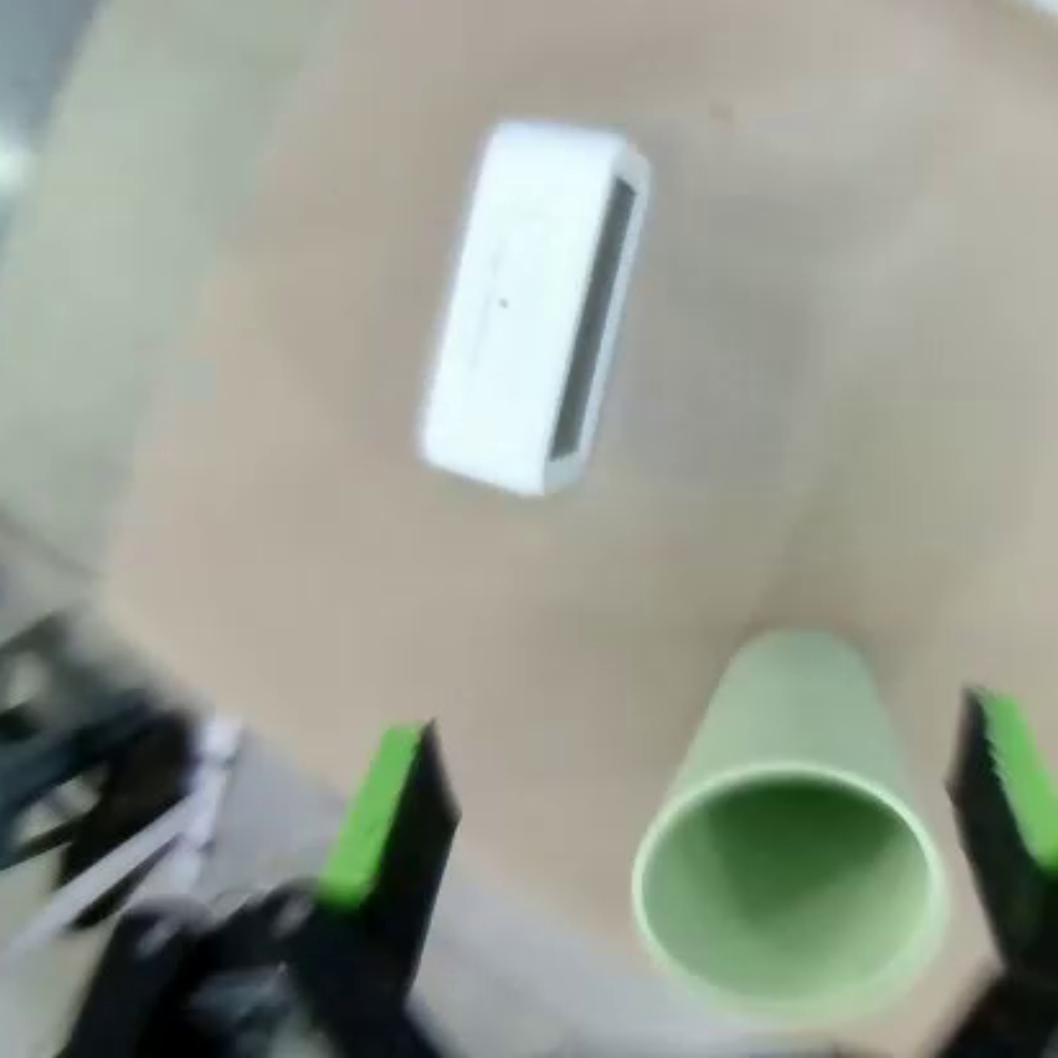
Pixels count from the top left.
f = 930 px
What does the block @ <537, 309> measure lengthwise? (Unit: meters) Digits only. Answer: 0.132
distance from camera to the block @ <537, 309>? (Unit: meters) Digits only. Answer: 0.324
